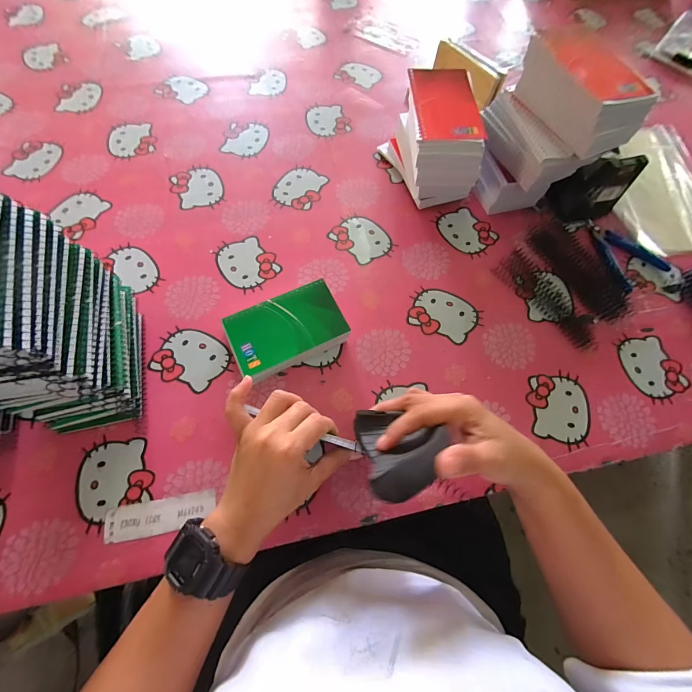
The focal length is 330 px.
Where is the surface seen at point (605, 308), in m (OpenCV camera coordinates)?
(0.343, -0.049, 0.434)

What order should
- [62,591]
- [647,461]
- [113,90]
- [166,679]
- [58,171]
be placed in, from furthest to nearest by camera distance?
[647,461] → [113,90] → [58,171] → [62,591] → [166,679]

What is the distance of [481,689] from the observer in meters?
0.18

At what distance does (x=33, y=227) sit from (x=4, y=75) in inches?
23.47

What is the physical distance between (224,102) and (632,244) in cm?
69.0

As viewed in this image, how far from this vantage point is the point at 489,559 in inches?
16.50

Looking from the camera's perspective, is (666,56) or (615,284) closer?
(615,284)

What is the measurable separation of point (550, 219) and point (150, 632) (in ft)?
2.16

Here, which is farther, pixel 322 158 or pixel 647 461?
pixel 647 461

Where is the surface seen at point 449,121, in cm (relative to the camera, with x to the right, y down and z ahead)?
(12.7, -27.6, 40.3)

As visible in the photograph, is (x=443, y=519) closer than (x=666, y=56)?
Yes

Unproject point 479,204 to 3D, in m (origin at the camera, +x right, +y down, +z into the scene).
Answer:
(0.204, -0.217, 0.502)

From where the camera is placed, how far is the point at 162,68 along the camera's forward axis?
0.61 meters

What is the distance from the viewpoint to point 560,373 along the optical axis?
0.41 meters

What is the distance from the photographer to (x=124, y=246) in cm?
45.0

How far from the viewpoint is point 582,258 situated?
46.4 centimetres

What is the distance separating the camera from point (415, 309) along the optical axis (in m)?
0.43

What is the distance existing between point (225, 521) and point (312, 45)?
0.84 meters

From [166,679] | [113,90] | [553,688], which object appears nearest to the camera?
[553,688]

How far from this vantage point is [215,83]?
1.946ft

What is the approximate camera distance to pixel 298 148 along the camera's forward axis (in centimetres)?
53.8

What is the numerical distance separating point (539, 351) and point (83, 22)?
1029 mm

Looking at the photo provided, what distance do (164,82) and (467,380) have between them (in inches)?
28.39
